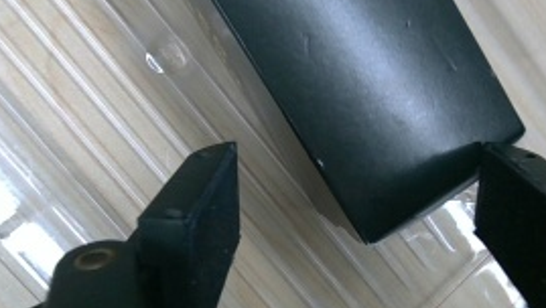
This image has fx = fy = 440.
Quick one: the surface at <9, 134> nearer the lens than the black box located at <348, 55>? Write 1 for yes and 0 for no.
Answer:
0
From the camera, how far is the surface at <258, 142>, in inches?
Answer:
approx. 5.9 in
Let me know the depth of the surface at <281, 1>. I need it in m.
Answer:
approx. 0.097 m
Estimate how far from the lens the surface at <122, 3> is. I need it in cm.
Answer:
approx. 14.6 cm
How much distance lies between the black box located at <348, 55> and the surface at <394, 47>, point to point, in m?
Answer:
approx. 0.011 m
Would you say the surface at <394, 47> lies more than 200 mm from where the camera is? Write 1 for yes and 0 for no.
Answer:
0
